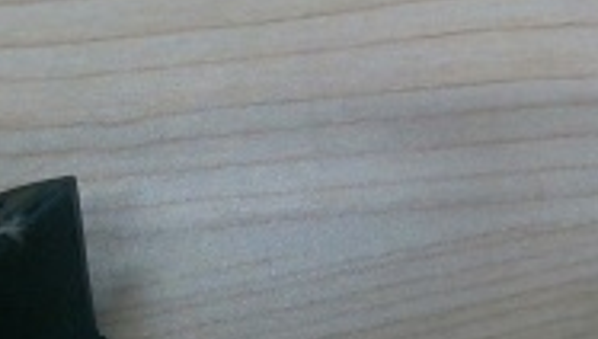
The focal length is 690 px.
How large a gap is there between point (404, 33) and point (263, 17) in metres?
0.024

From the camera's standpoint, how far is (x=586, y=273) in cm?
9.4

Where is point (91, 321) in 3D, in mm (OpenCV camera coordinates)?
(-26, 19, 90)

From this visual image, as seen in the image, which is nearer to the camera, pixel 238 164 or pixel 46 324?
pixel 46 324

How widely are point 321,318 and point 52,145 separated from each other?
0.050m

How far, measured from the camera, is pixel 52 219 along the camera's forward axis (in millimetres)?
77

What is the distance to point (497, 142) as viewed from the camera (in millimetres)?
105

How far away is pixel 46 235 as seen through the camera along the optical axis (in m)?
0.076

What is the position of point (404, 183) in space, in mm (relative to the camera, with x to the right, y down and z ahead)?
(16, 2, 103)

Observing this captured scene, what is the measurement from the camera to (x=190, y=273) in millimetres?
99

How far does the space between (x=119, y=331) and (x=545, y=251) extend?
2.38 inches

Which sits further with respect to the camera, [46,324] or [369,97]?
[369,97]

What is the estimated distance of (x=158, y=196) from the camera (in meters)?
0.105

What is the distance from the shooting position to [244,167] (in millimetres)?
106

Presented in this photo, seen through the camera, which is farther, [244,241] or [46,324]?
[244,241]

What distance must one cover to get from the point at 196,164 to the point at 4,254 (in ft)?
0.133

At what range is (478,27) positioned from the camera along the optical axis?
0.114 metres

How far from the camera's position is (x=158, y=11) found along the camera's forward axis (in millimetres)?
121

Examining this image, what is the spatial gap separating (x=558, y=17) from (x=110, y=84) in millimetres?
75

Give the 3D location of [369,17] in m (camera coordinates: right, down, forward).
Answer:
(0.012, -0.026, 0.117)
